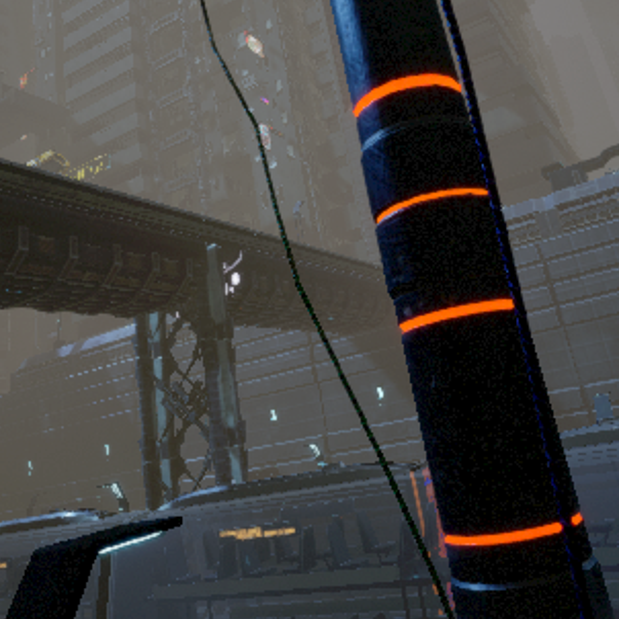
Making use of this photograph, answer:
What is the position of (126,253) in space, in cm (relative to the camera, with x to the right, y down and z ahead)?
(-469, -156, 1705)

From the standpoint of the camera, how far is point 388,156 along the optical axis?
4.53 ft

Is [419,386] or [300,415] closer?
[419,386]

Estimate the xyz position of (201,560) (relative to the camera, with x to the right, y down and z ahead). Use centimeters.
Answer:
(-532, 1208, 3641)

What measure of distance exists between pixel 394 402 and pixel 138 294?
1651 cm

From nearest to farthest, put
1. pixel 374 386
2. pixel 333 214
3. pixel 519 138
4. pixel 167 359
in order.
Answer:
pixel 167 359, pixel 374 386, pixel 519 138, pixel 333 214

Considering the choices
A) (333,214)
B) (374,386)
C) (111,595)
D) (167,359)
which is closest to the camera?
(111,595)

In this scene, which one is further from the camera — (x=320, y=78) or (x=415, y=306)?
(x=320, y=78)

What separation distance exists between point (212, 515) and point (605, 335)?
1661 cm

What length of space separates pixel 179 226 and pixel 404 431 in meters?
16.2

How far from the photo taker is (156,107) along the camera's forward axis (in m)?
55.8

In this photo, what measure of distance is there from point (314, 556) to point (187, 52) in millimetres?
49574

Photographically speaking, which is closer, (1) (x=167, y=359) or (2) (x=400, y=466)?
(2) (x=400, y=466)

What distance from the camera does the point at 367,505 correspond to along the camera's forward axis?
104 ft

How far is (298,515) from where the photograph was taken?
15918 mm

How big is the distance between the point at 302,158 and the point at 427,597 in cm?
3964

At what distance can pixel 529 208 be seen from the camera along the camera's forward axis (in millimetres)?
28870

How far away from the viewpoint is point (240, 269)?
70.7 ft

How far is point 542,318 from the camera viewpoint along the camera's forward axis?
27774 mm

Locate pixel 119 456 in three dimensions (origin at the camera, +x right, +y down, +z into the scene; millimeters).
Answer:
(-10668, 7814, 39985)

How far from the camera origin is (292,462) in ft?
111

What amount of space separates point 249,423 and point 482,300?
34780mm

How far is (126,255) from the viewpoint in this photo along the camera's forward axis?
670 inches
